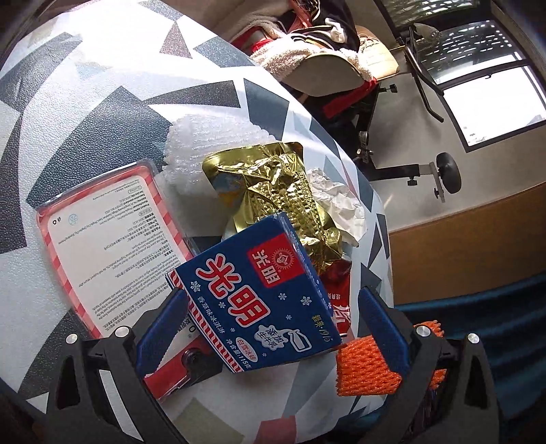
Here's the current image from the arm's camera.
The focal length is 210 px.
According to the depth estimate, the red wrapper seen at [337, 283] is 9.1 in from the camera.
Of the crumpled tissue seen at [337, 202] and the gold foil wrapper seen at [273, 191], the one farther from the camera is the crumpled tissue.
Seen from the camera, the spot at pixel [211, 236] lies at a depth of 7.2 in.
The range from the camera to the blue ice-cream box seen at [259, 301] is 4.2 in.
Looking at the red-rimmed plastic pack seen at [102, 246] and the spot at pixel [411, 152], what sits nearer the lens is the red-rimmed plastic pack seen at [102, 246].
